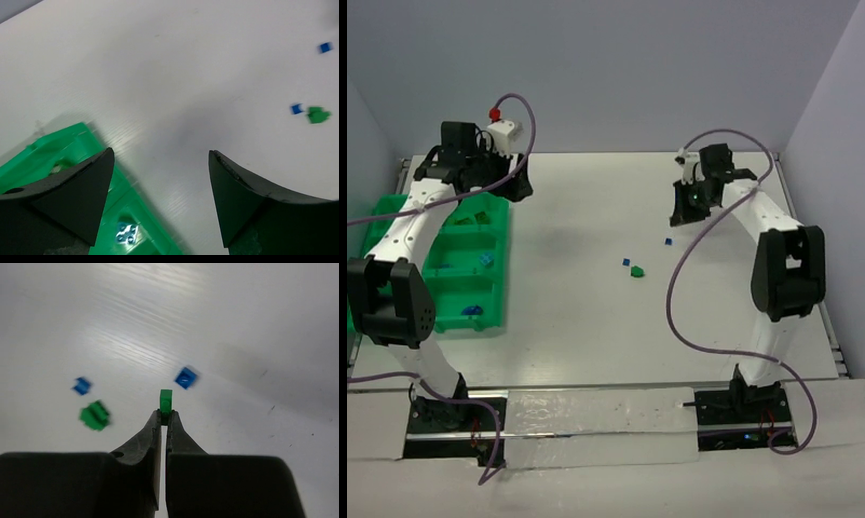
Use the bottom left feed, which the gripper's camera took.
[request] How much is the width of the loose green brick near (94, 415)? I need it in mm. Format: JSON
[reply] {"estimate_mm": 32}
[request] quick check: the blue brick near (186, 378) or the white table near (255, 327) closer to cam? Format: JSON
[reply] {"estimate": "white table"}
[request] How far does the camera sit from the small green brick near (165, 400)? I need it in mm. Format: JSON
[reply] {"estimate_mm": 134}
